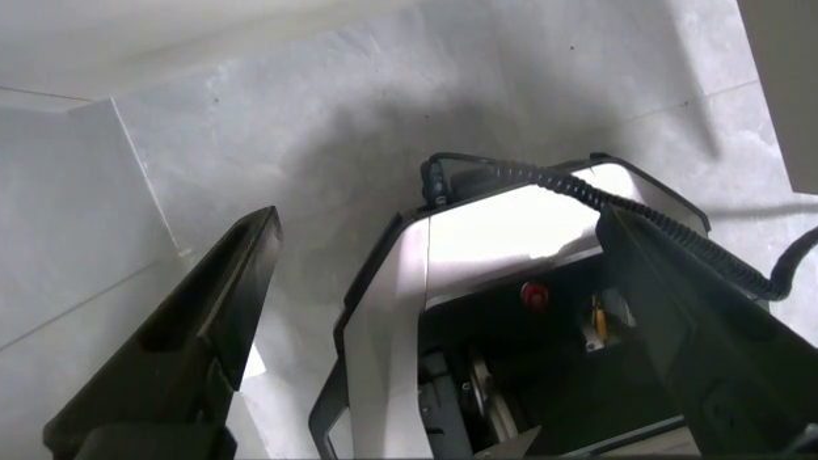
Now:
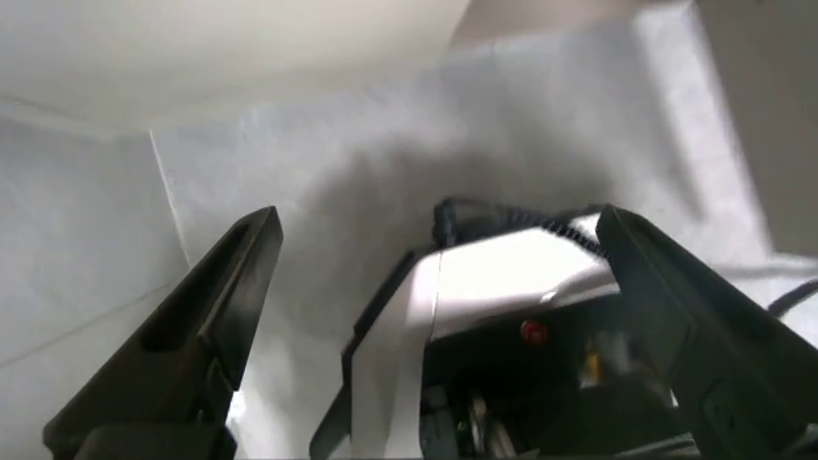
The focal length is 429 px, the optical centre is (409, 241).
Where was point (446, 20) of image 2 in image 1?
out of view
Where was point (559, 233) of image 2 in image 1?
[558, 189]
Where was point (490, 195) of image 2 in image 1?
[486, 145]
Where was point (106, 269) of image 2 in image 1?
[76, 254]
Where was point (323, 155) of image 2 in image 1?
[301, 112]
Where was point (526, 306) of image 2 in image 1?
[526, 266]
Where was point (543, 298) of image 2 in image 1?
[545, 257]
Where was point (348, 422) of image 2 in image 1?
[345, 396]
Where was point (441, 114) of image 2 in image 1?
[427, 58]
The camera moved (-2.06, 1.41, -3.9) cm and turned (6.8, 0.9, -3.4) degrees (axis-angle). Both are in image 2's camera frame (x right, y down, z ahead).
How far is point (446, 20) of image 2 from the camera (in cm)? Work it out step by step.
Same point in image 1: out of view, so can't triangulate
Estimated depth ~ 43.2 cm
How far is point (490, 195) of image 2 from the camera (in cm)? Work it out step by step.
Same point in image 1: (486, 145)
Lens distortion: small
With the camera's turn undone = (486, 145) rotated by (-6.8, -0.9, 3.4) degrees = (482, 202)
Disparity in x = 482 - 490 = -8 px, too small to triangulate
Estimated depth ~ 69.9 cm
